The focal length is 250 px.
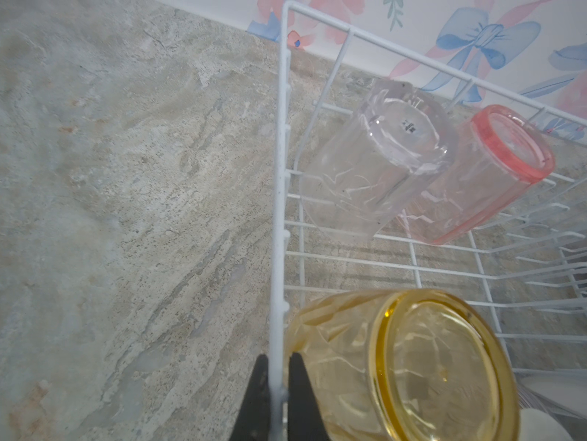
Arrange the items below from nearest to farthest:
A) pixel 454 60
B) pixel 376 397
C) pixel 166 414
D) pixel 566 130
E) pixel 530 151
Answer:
pixel 376 397
pixel 166 414
pixel 530 151
pixel 454 60
pixel 566 130

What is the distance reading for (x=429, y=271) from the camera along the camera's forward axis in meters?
0.27

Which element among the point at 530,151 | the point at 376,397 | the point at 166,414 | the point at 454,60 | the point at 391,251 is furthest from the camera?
the point at 454,60

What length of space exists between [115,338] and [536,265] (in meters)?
0.46

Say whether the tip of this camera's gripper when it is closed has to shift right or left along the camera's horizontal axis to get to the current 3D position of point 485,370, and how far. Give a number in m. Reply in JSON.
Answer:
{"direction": "right", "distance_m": 0.082}

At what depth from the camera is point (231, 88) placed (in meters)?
0.28

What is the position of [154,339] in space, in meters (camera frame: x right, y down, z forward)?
(-0.096, 0.076, 0.161)

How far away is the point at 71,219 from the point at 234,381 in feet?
0.53

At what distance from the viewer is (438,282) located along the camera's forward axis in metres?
0.27

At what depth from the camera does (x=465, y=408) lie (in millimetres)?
94

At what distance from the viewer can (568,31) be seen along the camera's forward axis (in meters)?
0.39

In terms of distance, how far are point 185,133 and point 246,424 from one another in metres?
0.23

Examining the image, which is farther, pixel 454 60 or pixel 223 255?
pixel 454 60

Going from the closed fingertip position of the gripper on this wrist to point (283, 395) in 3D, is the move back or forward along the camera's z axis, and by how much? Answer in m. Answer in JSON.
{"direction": "back", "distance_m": 0.020}

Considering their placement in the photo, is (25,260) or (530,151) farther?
(530,151)

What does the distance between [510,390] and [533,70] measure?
534 mm

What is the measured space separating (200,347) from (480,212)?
23.1 centimetres

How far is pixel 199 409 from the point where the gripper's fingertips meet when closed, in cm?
10.4

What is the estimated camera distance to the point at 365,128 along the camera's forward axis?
14.8cm

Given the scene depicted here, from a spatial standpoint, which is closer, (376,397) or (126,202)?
(376,397)

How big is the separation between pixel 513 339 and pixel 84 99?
471mm

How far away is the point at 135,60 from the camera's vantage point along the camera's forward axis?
9.70 inches

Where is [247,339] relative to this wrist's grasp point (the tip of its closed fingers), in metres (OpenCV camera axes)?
(-0.027, 0.031, 0.089)

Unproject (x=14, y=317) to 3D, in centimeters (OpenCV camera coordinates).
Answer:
(-17.4, 5.6, 13.9)

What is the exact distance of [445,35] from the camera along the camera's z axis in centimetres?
37.6

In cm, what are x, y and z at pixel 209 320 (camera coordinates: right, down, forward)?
(-6.3, 6.9, 17.7)

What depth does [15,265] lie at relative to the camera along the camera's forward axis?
5.88 inches
